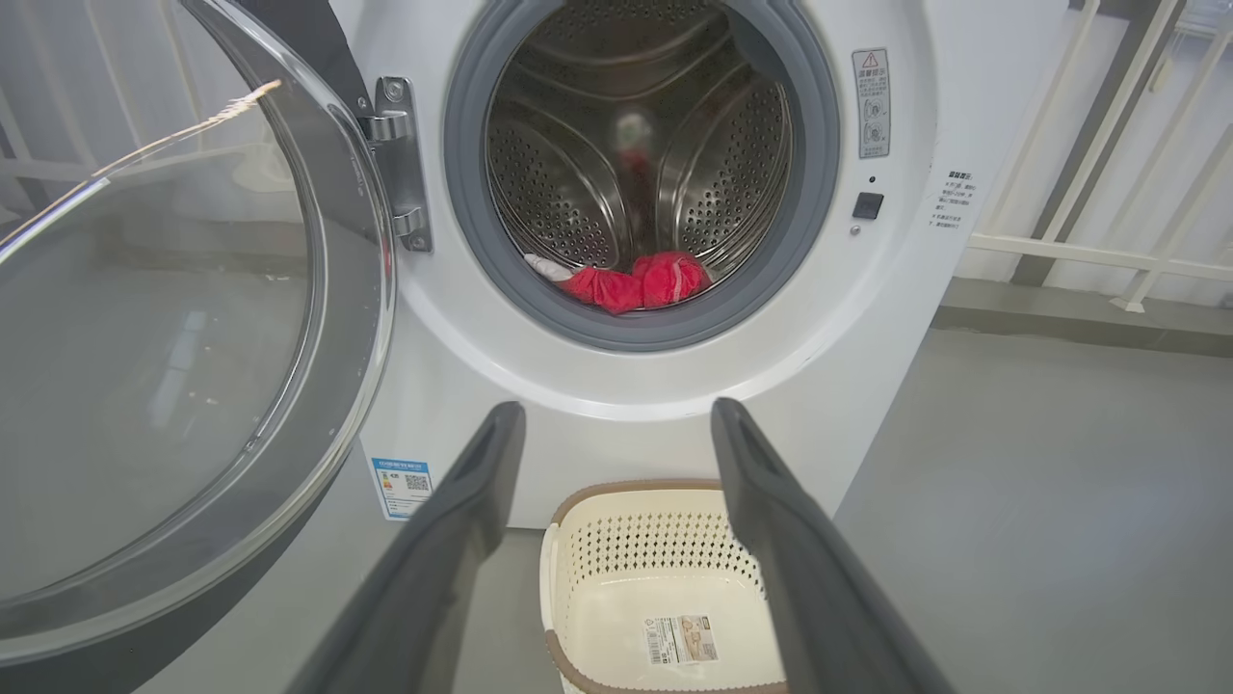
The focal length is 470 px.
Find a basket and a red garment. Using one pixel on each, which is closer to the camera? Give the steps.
Basket: at (652, 594), depth ≈ 59.1 cm
Red garment: at (669, 273), depth ≈ 52.5 cm
Depths: 52.5 < 59.1
Answer: red garment
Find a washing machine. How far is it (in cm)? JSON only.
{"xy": [331, 362], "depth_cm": 29.7}
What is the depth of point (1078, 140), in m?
1.19
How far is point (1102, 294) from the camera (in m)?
1.44
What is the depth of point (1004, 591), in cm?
63.4
